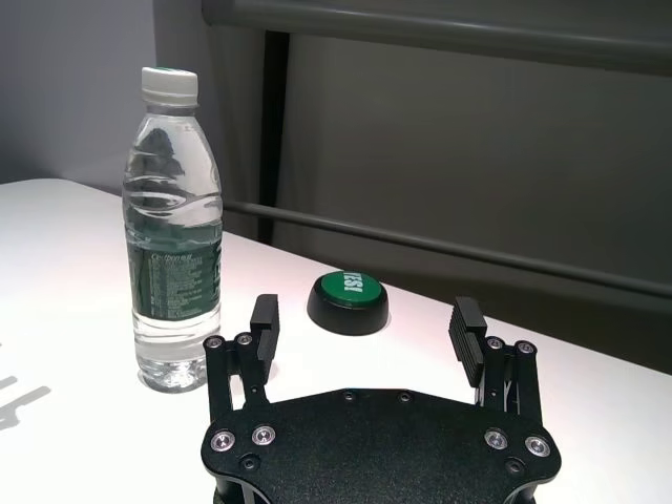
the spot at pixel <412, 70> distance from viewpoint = 780 mm
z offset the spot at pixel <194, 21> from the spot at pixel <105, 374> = 308 mm
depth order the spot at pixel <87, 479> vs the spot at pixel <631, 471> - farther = The spot at pixel <631, 471>
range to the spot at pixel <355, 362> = 361 mm
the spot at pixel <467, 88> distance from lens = 764 mm
